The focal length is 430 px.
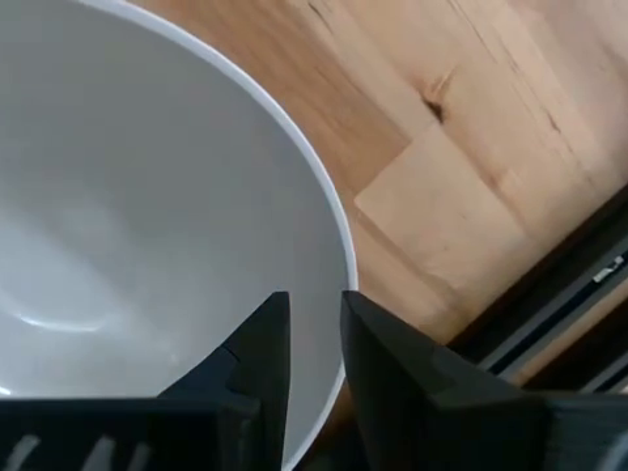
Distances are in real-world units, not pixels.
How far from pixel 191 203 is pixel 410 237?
0.10 meters

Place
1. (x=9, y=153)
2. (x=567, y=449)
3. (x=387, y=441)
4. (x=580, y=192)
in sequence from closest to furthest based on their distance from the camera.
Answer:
(x=567, y=449)
(x=387, y=441)
(x=9, y=153)
(x=580, y=192)

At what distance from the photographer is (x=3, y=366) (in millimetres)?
158

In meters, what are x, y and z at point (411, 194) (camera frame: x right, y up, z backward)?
(0.041, 0.017, -0.184)

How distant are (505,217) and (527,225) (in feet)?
0.04

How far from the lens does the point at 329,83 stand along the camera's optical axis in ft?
0.53

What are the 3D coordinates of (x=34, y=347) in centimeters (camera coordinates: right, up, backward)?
(-11.4, -4.6, -16.4)

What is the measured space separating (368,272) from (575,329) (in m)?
0.12

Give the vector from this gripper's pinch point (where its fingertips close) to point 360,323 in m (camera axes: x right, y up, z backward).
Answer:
(0.008, 0.001, 0.021)

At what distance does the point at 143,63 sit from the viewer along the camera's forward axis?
138mm

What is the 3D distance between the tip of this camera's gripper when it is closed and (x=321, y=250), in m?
0.04

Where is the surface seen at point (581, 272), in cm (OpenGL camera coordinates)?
(11.6, -1.6, -19.5)

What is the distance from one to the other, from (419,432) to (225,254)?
115 millimetres

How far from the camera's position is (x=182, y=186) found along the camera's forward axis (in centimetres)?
15.8

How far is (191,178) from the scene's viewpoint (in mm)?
156

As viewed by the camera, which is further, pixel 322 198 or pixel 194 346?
pixel 194 346

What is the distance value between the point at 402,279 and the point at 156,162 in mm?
117

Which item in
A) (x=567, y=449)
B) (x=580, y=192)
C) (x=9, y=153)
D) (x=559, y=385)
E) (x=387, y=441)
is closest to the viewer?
(x=567, y=449)

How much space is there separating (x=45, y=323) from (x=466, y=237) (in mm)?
185

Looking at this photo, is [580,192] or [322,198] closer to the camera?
[322,198]

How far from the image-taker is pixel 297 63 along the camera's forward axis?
6.16 inches

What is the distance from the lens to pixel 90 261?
0.17 meters

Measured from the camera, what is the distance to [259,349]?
2.83 inches

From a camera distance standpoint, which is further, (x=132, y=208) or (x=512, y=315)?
(x=512, y=315)

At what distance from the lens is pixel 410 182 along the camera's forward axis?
182mm

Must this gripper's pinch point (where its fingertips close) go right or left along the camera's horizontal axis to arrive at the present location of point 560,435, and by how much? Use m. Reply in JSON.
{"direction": "right", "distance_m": 0.019}

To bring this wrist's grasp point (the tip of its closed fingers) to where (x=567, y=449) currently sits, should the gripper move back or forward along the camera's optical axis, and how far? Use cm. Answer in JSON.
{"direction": "back", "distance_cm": 7.1}
